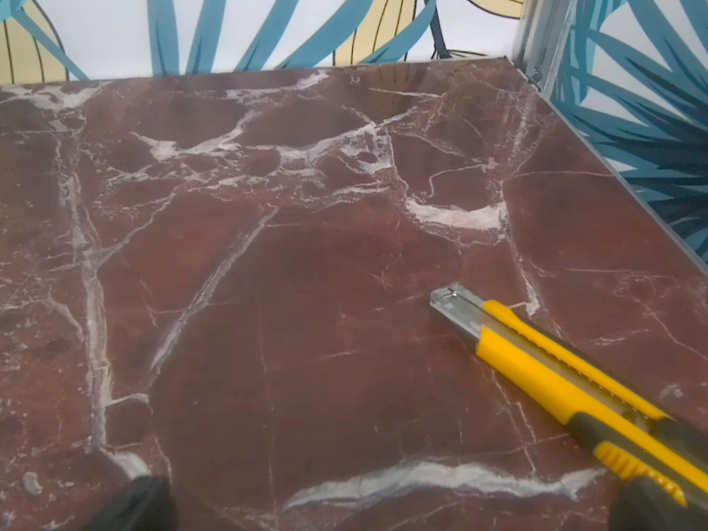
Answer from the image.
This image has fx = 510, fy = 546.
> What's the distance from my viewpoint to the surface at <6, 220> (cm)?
29.7 centimetres.
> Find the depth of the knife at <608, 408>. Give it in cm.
21.6 centimetres.
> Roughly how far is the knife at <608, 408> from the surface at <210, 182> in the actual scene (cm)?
25.0 centimetres.
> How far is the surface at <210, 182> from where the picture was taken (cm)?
32.6 centimetres.
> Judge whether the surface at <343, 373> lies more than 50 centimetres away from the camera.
No.
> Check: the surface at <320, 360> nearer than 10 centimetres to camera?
No.
